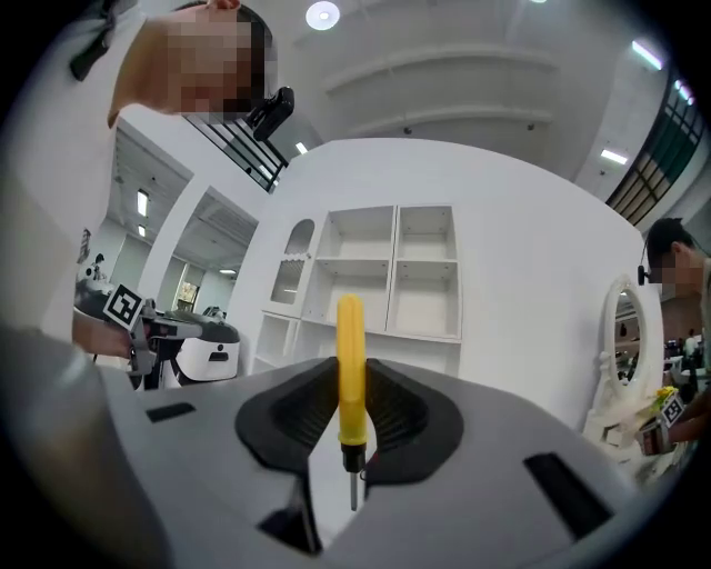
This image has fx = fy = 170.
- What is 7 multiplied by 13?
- 91
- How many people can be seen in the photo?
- There are two people in view.
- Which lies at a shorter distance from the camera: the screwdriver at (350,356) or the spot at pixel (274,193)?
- Of the screwdriver at (350,356) and the spot at pixel (274,193), the camera is closer to the screwdriver at (350,356).
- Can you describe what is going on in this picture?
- A gripper with black pads holds a tool upright in a bright indoor space with white walls and a high ceiling. White shelving stands against the wall ahead, and there are people at the left and right sides. The person on the left has a hand near a device with a black-and-white square marker.
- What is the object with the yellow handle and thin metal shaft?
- A screwdriver
